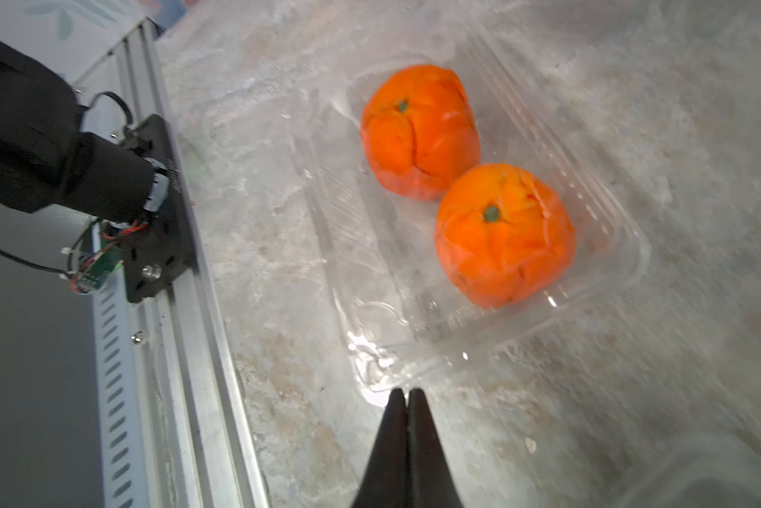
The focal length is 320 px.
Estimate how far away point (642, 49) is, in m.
0.217
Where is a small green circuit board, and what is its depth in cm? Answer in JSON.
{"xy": [99, 269], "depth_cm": 30.9}
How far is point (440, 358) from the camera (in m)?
0.198
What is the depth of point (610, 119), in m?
0.208
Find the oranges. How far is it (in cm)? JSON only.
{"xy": [419, 131], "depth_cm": 18.3}
